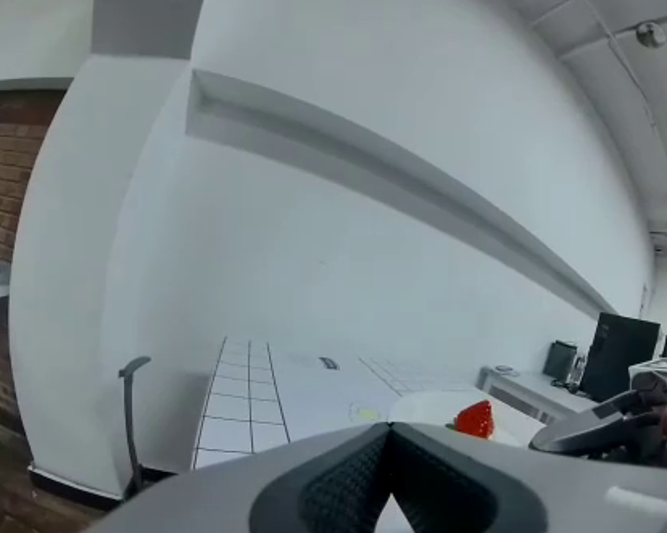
* **depth reading for the spot at 421,115:** 74 centimeters
* **depth reading for the spot at 532,271:** 107 centimeters
* **depth reading for the spot at 439,358:** 91 centimeters
